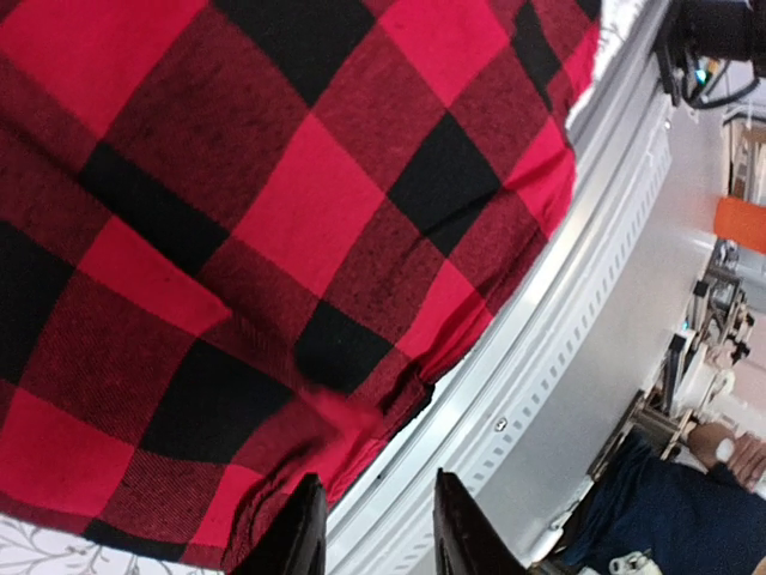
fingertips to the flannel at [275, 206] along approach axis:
4.7 cm
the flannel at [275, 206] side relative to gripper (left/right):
Left
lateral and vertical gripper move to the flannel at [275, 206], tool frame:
2.9 cm left, 5.8 cm up
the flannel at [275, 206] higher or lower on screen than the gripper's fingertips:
Higher
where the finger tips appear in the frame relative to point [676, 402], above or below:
Below
